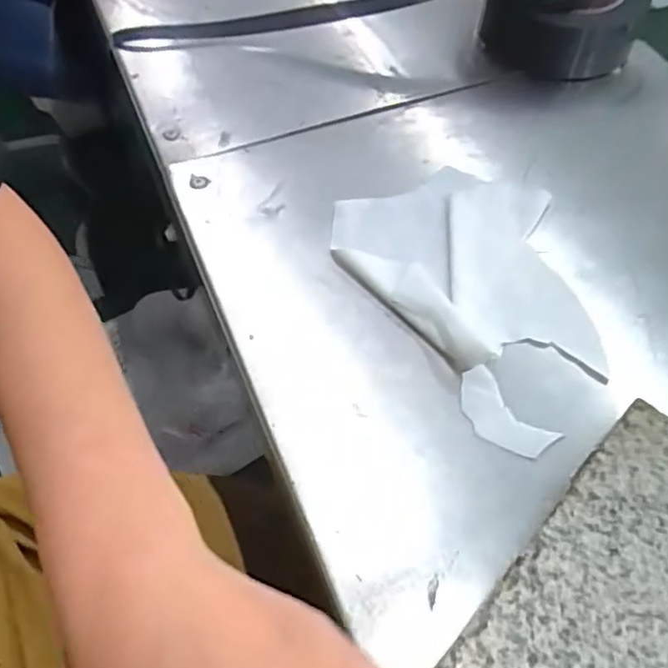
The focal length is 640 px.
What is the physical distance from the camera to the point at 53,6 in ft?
3.041

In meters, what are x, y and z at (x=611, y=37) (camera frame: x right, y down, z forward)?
(0.206, -0.220, 0.462)

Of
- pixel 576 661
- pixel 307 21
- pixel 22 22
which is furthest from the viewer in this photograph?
pixel 22 22

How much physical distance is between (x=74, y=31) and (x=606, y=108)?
0.790 metres

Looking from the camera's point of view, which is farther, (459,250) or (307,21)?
(307,21)

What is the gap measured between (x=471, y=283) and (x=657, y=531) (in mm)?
162

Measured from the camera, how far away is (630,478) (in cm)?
28.9

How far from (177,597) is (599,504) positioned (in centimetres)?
18.7

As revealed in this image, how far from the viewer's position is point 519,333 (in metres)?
0.354

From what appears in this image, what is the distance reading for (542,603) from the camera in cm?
26.1

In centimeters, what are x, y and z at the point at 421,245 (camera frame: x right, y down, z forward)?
(5.4, -5.4, 38.9)

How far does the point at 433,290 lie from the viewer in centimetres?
36.1

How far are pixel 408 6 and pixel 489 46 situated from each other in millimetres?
75

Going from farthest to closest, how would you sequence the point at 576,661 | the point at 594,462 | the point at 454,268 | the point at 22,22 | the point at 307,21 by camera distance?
the point at 22,22 > the point at 307,21 > the point at 454,268 > the point at 594,462 > the point at 576,661

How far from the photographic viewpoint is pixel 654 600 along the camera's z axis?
0.261 m

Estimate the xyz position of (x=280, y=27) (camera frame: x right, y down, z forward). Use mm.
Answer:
(-41, -240, 498)

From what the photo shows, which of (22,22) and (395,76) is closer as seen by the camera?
(395,76)

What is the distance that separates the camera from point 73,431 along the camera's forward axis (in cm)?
23.0

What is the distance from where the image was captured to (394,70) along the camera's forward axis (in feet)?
1.626

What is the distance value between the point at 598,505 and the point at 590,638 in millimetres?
55

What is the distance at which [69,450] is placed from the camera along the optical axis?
8.89 inches

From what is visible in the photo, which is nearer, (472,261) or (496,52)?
(472,261)

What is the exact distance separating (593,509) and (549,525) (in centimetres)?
2.2
